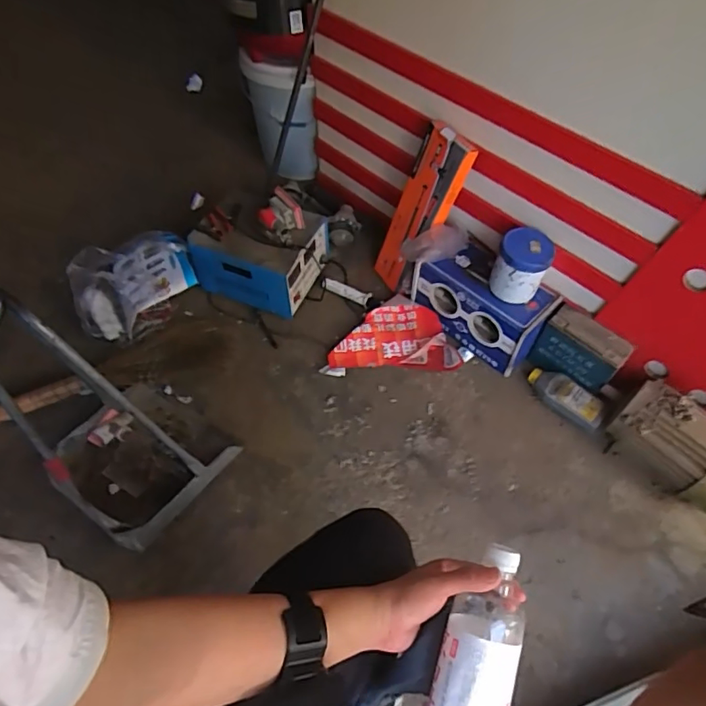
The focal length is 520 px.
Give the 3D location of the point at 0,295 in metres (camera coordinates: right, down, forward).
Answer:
(-0.478, -0.078, 0.714)

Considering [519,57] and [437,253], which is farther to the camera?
[519,57]

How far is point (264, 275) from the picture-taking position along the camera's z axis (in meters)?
1.294

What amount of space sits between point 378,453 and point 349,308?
0.429 m

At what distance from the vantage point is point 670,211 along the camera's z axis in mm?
939

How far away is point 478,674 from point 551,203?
3.118 feet

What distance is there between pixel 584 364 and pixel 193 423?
0.920m

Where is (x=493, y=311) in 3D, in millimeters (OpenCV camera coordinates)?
(325, -96, 1205)

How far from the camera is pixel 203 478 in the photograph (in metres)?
1.073

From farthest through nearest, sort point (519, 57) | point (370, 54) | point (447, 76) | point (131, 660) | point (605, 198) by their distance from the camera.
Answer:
point (519, 57), point (370, 54), point (447, 76), point (605, 198), point (131, 660)

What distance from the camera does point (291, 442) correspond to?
1198 millimetres

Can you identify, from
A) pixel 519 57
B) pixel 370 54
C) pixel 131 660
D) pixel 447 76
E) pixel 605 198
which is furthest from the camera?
pixel 519 57

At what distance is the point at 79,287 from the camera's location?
4.441 feet

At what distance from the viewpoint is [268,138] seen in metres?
1.653

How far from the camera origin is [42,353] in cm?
125.8

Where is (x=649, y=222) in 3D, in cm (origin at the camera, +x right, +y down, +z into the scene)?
(55.9, -24.6, 97.8)

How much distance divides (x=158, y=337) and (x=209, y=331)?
0.456ft

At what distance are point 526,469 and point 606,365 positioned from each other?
0.296 m

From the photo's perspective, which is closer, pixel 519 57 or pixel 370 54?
pixel 370 54

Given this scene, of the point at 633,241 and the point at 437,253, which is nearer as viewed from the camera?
the point at 633,241

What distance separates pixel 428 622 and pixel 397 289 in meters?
1.032

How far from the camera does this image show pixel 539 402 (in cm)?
126.9

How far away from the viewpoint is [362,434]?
1.215 m
